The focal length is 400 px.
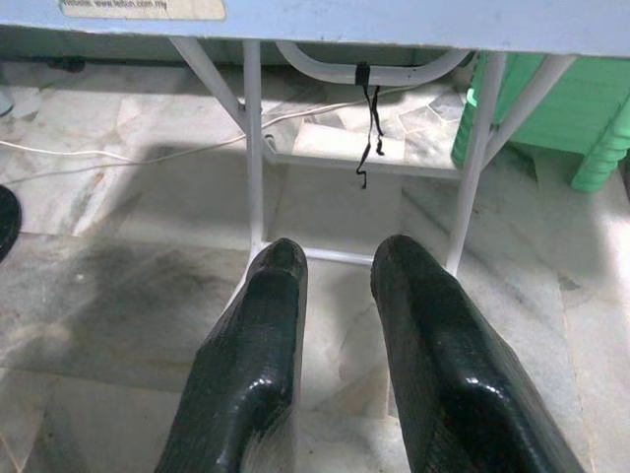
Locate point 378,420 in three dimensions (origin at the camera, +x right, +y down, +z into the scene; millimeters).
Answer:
(114, 329, 705)

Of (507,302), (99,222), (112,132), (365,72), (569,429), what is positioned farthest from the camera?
(112,132)

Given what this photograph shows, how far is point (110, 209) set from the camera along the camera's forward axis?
3.345 ft

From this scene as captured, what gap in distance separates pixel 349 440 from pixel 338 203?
51.6cm

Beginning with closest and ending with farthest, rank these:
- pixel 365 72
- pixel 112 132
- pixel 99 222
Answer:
pixel 365 72 → pixel 99 222 → pixel 112 132

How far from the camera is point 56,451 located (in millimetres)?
723

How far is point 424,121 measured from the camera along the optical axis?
1.12m

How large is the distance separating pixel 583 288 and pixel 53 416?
1.08 meters

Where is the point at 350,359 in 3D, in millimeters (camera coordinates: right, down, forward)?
(70, 239, 766)

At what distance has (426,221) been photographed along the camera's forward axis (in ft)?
3.03

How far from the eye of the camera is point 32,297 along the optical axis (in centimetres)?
89.9

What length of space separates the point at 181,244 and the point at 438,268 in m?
0.93

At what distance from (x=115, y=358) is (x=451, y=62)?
819 mm

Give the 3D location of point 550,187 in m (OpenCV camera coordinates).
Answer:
(0.572, -0.115, 0.954)

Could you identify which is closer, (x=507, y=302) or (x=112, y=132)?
(x=507, y=302)

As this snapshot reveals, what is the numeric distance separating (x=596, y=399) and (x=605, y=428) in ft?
0.15

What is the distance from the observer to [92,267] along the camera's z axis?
93.0 centimetres

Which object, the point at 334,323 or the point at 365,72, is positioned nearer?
the point at 365,72

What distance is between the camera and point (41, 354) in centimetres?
82.9

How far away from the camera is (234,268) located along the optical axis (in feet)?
2.94

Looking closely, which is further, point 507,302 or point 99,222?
point 99,222

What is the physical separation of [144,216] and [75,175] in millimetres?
281

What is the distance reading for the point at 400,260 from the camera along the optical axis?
8.7 cm
